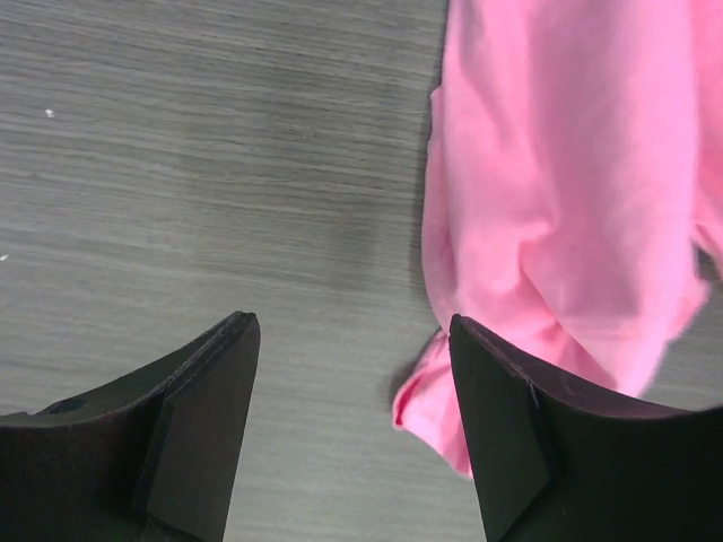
Q1. The spot at (x=372, y=482) is it farther from camera than the spot at (x=20, y=304)?
(A) Yes
(B) No
A1. A

Q2. What is the depth value of the spot at (x=406, y=164)?
(A) 41.4 cm
(B) 20.1 cm
A2. B

Q3. In this picture, how far from the camera is the spot at (x=401, y=132)?
(A) 19.7 cm
(B) 9.0 cm
(C) 4.1 cm
(D) 1.9 cm
A3. A

Q4. How far away from the viewer does the spot at (x=250, y=468) sit?
(A) 24.2 cm
(B) 52.0 cm
(C) 111.7 cm
(D) 11.3 cm
A4. A

Q5. Depth of the spot at (x=246, y=62) from the viewer?
(A) 9.5 cm
(B) 4.8 cm
(C) 18.8 cm
A5. C

Q6. distance from camera to the spot at (x=206, y=89)?
(A) 19.0 cm
(B) 41.1 cm
A6. A

Q7. Now find how far the spot at (x=250, y=468) is from the spot at (x=206, y=89).
(A) 53.3 cm
(B) 19.3 cm
(C) 32.1 cm
A7. B

